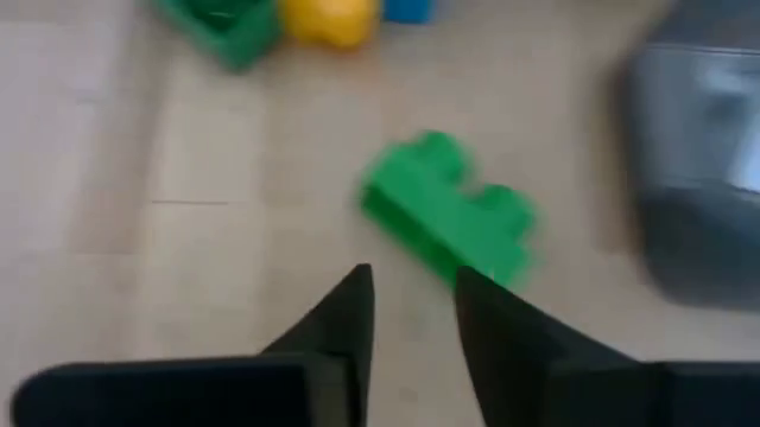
<question>Is the green brick positioned less than 1 centimeter from the arm's fingertips? (Y/N)</question>
<answer>N</answer>
